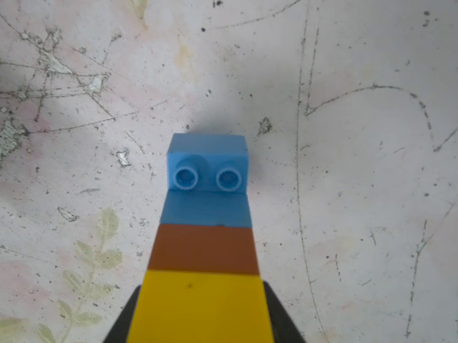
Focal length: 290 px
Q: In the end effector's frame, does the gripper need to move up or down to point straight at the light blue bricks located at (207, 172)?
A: up
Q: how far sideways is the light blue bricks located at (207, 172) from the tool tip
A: right by 0.3 cm
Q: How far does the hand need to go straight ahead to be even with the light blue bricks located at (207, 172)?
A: around 3.1 cm
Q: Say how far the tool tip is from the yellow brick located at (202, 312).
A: around 2.7 cm
